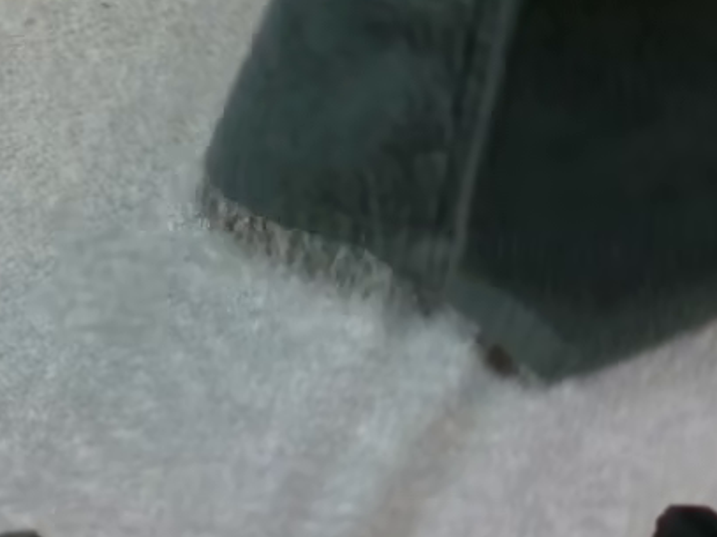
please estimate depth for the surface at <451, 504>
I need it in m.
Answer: It's 0.319m away.
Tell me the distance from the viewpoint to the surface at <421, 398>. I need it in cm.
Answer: Somewhere near 32.9cm.
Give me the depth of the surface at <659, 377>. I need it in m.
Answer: Roughly 0.332m from the viewpoint.
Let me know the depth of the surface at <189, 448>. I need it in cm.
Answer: It's roughly 32.4cm from the lens.
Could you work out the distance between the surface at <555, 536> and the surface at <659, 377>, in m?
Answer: It's about 0.059m.
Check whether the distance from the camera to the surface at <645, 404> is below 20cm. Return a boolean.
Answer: False
